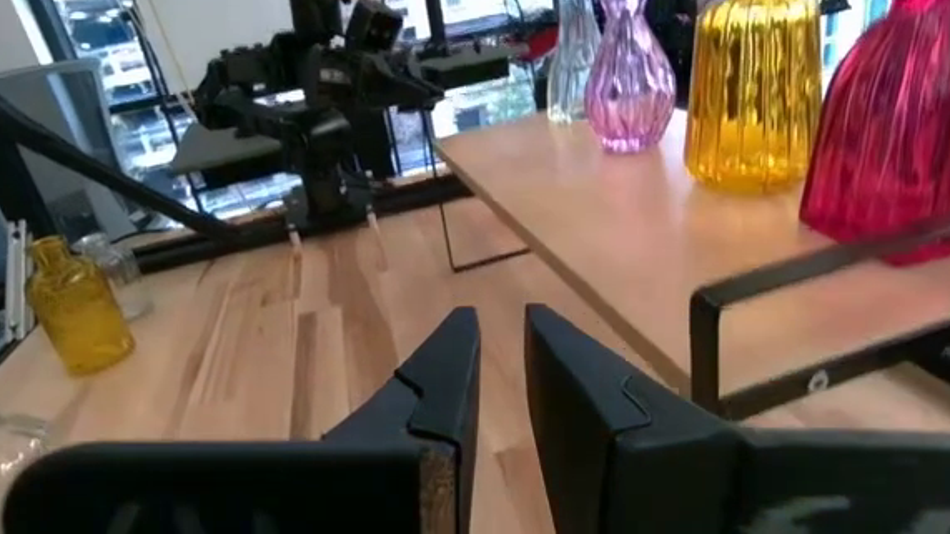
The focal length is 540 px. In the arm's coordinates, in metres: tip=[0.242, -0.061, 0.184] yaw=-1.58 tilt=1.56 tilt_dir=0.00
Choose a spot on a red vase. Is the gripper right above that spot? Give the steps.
Red vase: at (889, 182)
Going straight down, the gripper lands: below the picture
Gap right in the picture ≈ 0.155 m
Gap up in the picture ≈ 0.103 m
Picture right, in the arm's axes = (cos(yaw), sin(yaw)) = (cos(-1.58), sin(-1.58)) = (-0.009, -1.000)
Picture up, in the arm's axes = (-sin(yaw), cos(yaw)) = (1.000, -0.009)
Move = gap right × picture right + gap up × picture up = 0.155 × (-0.009, -1.000) + 0.103 × (1.000, -0.009) = (0.102, -0.156) m
New position = tip + move = (0.242, -0.061) + (0.102, -0.156) = (0.344, -0.217) m
Distance to move = √(0.102² + (-0.156)²) = 0.186 m
Lined up (within 0.02 m)? 0.186 ≥ 0.02, so no
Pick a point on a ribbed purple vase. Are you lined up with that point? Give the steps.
Ribbed purple vase: at (629, 93)
Going straight down, the gripper lands: below the picture
Gap right in the picture ≈ 0.110 m
Gap up in the picture ≈ 0.278 m
Picture right, in the arm's axes = (cos(yaw), sin(yaw)) = (cos(-1.58), sin(-1.58)) = (-0.009, -1.000)
Picture up, in the arm's axes = (-sin(yaw), cos(yaw)) = (1.000, -0.009)
Move = gap right × picture right + gap up × picture up = 0.110 × (-0.009, -1.000) + 0.278 × (1.000, -0.009) = (0.277, -0.113) m
New position = tip + move = (0.242, -0.061) + (0.277, -0.113) = (0.519, -0.174) m
Distance to move = √(0.277² + (-0.113)²) = 0.299 m
Lined up (within 0.02 m)? 0.299 ≥ 0.02, so no
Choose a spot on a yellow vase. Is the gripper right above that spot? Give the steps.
Yellow vase: at (756, 77)
Going straight down, the gripper lands: below the picture
Gap right in the picture ≈ 0.138 m
Gap up in the picture ≈ 0.170 m
Picture right, in the arm's axes = (cos(yaw), sin(yaw)) = (cos(-1.58), sin(-1.58)) = (-0.009, -1.000)
Picture up, in the arm's axes = (-sin(yaw), cos(yaw)) = (1.000, -0.009)
Move = gap right × picture right + gap up × picture up = 0.138 × (-0.009, -1.000) + 0.170 × (1.000, -0.009) = (0.169, -0.140) m
New position = tip + move = (0.242, -0.061) + (0.169, -0.140) = (0.411, -0.201) m
Distance to move = √(0.169² + (-0.140)²) = 0.219 m
Lined up (within 0.02 m)? 0.219 ≥ 0.02, so no
